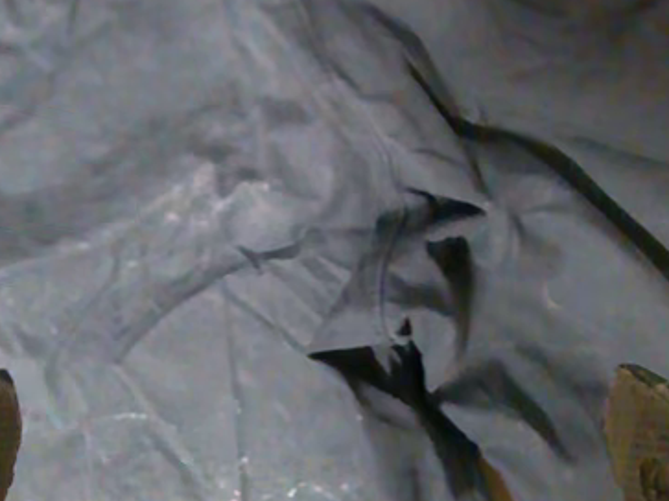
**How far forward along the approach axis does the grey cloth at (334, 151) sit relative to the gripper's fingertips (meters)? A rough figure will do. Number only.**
0.17

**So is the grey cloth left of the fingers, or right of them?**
right

